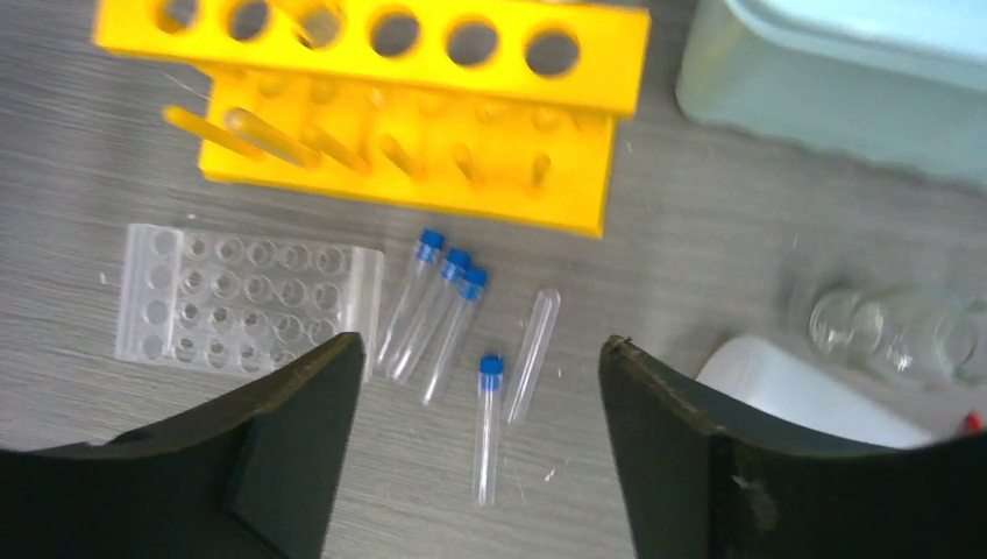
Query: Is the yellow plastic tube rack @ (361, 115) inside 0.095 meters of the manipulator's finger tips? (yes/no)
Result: No
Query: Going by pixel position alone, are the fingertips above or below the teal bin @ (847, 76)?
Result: The fingertips appear below the teal bin @ (847, 76) in the picture.
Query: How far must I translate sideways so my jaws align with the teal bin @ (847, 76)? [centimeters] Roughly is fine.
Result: 13 centimeters to the right to line up with the teal bin @ (847, 76).
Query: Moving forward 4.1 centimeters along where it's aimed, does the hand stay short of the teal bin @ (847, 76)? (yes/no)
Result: Yes
